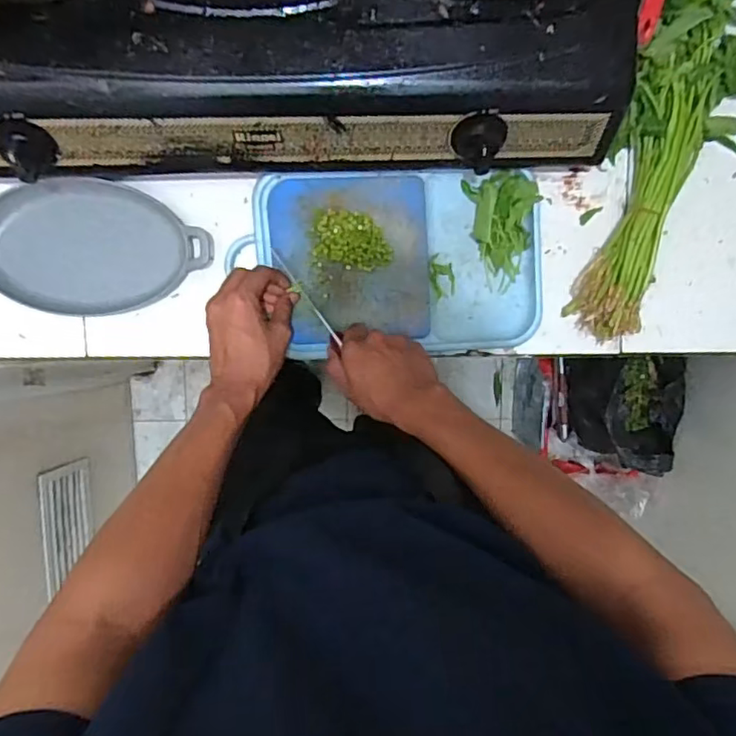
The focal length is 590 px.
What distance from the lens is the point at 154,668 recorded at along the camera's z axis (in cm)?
31.0

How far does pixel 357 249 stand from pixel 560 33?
0.267 metres

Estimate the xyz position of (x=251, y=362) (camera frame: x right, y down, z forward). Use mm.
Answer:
(-105, -3, 553)

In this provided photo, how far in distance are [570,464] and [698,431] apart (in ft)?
0.802

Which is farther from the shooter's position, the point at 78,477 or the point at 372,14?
the point at 78,477

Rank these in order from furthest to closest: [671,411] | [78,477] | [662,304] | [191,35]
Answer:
[78,477], [671,411], [662,304], [191,35]

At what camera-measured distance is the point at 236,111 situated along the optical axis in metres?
0.562

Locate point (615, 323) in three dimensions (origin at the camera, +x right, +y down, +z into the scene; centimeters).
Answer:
(27.1, -4.8, 63.7)

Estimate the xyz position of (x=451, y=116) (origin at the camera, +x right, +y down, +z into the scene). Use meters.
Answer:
(0.080, -0.233, 0.577)

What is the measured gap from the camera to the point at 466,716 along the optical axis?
0.275 meters

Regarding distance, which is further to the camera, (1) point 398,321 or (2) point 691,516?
(2) point 691,516

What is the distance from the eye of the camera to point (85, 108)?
0.562 meters

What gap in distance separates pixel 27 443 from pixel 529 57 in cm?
93.4

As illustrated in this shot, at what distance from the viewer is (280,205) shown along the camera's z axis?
0.649 meters

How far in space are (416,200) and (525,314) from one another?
0.567 feet

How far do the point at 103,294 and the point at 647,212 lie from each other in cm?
58.7

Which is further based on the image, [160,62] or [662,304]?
[662,304]

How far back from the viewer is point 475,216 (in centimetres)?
66.1

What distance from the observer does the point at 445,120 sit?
57.8cm

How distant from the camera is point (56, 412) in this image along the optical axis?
109.9cm

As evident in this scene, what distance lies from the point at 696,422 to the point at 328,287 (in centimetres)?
75.1

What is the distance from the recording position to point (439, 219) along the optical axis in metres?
0.662

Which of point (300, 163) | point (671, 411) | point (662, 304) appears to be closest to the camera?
point (300, 163)
